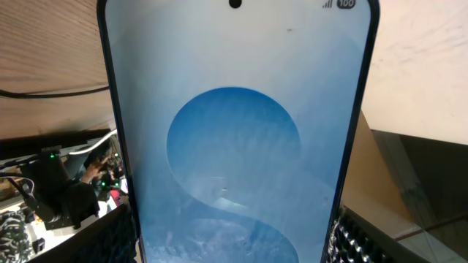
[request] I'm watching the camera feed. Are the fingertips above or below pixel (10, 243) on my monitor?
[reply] above
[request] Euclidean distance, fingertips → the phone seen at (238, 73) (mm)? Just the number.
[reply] 57
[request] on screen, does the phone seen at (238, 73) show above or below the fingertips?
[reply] above
